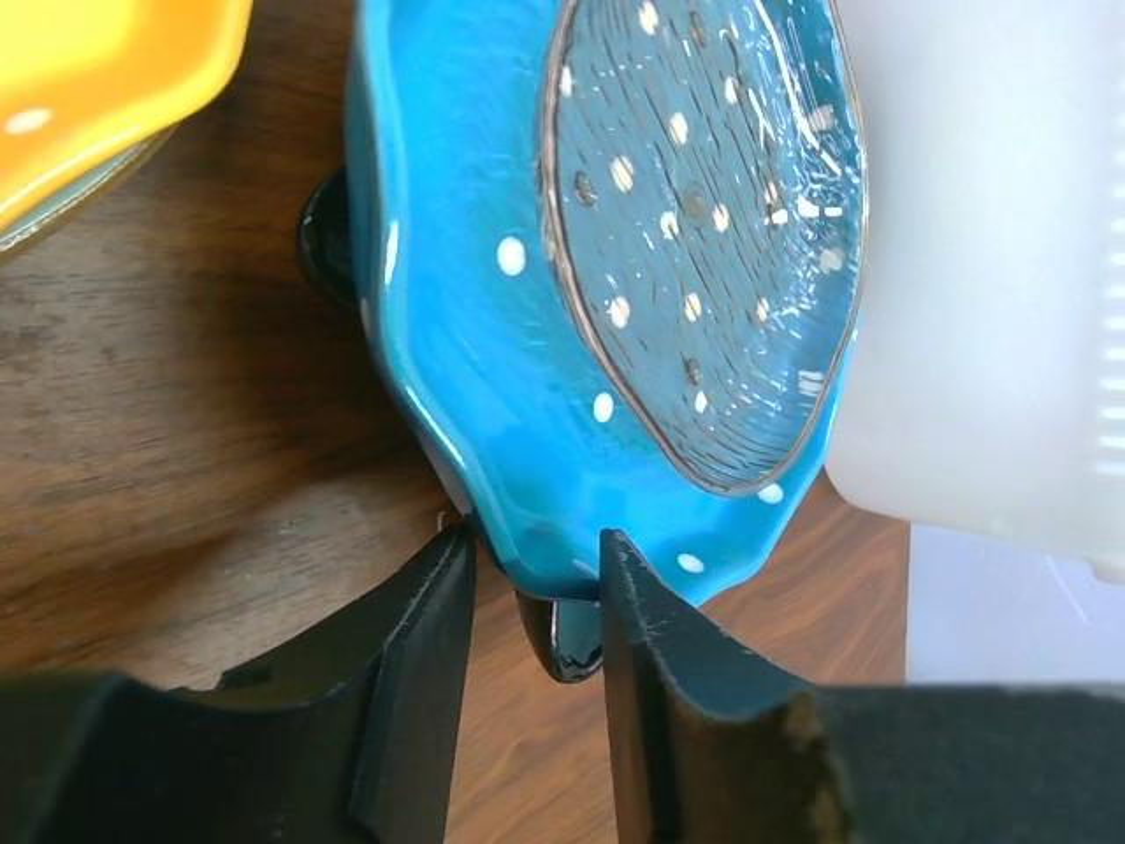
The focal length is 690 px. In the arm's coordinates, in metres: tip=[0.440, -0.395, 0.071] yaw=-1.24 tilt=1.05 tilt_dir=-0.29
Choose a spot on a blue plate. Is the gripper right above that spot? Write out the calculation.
Blue plate: at (549, 443)
Spot straight below the gripper: (536, 540)
Gap right in the picture ≈ 0.006 m
Gap up in the picture ≈ 0.021 m
Picture right, in the arm's axes = (cos(yaw), sin(yaw)) = (cos(-1.24), sin(-1.24)) = (0.325, -0.946)
Picture up, in the arm's axes = (-sin(yaw), cos(yaw)) = (0.946, 0.325)
Move = gap right × picture right + gap up × picture up = 0.006 × (0.325, -0.946) + 0.021 × (0.946, 0.325) = (0.022, 0.001) m
New position = tip + move = (0.440, -0.395) + (0.022, 0.001) = (0.462, -0.394) m
Distance to move = √(0.022² + 0.001²) = 0.022 m
Lined up (within 0.02 m)? 0.022 ≥ 0.02, so no
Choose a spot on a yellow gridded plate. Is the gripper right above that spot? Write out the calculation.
Yellow gridded plate: at (99, 74)
Spot straight below the gripper: (536, 540)
Gap right in the picture ≈ -0.074 m
Gap up in the picture ≈ 0.079 m
Picture right, in the arm's axes = (cos(yaw), sin(yaw)) = (cos(-1.24), sin(-1.24)) = (0.325, -0.946)
Picture up, in the arm's axes = (-sin(yaw), cos(yaw)) = (0.946, 0.325)
Move = gap right × picture right + gap up × picture up = -0.074 × (0.325, -0.946) + 0.079 × (0.946, 0.325) = (0.051, 0.096) m
New position = tip + move = (0.440, -0.395) + (0.051, 0.096) = (0.491, -0.299) m
Distance to move = √(0.051² + 0.096²) = 0.109 m
Lined up (within 0.02 m)? 0.109 ≥ 0.02, so no
